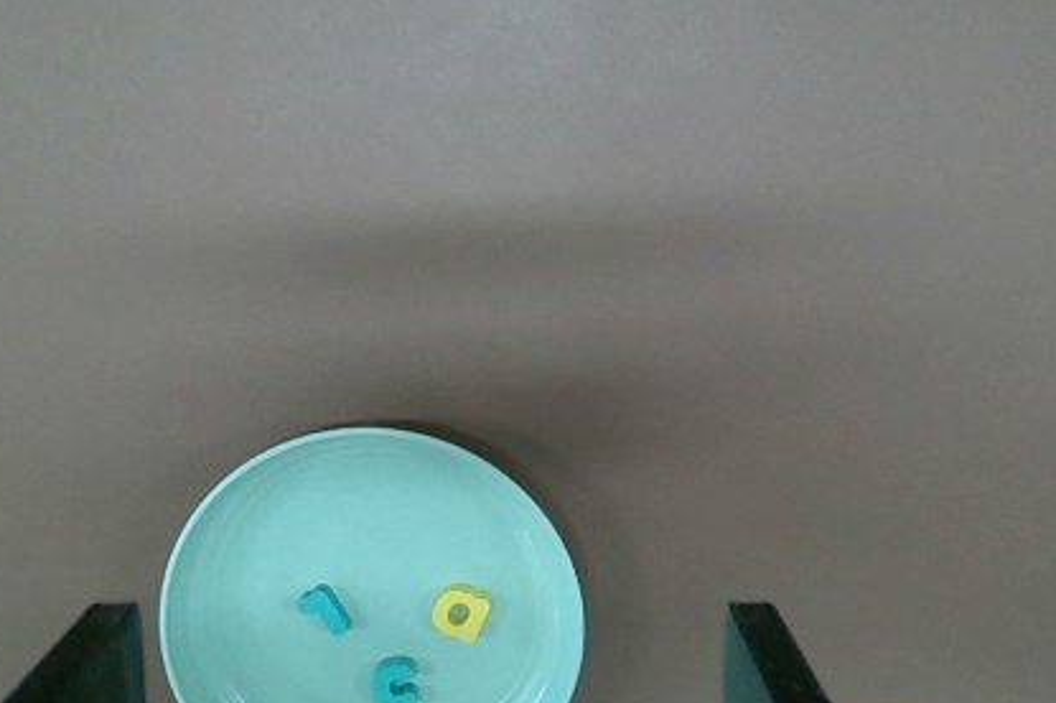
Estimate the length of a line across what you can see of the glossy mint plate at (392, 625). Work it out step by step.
Actual span ≈ 19.7 cm
Opposite edges: (161, 625), (583, 625)
Apparent span = 583 - 161 = 422 px
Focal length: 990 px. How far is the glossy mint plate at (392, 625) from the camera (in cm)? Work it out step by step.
Distance from the camera = focal length × actual span / apparent span = 990 × 19.7 / 422 = 46.2 cm
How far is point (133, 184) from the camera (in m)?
0.454
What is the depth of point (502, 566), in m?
0.472
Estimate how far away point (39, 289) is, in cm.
46.1
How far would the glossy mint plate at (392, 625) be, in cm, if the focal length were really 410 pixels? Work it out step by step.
Distance from the camera = focal length × actual span / apparent span = 410 × 19.7 / 422 = 19.1 cm
